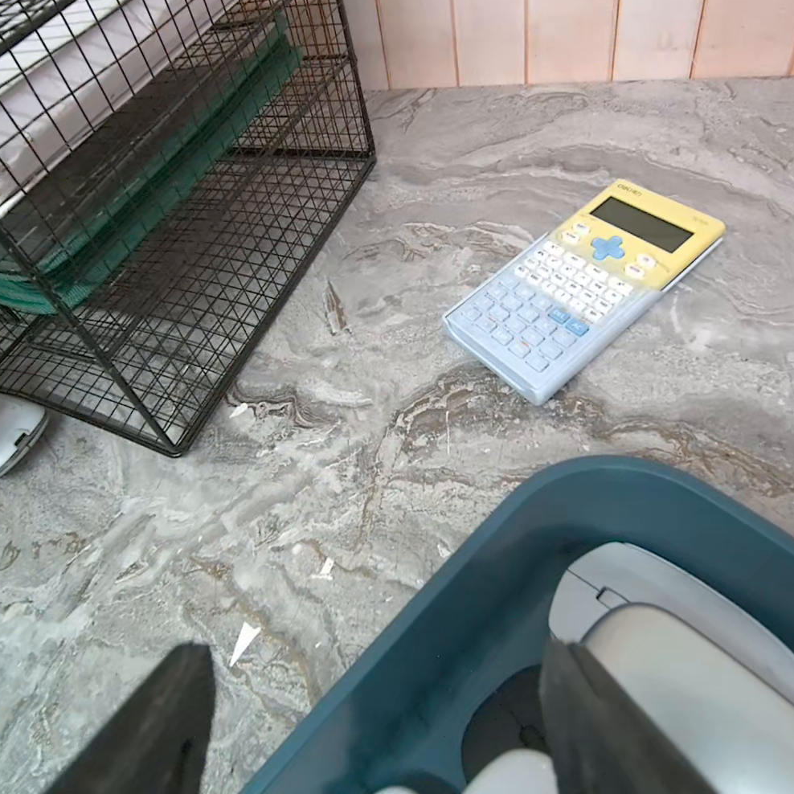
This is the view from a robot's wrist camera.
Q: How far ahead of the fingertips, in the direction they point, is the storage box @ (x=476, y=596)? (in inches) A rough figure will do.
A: 3 inches ahead.
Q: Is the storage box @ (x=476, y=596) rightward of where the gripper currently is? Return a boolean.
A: True
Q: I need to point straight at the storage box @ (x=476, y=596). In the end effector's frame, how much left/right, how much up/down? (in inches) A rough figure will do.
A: Go 1 inch right and 3 inches down.
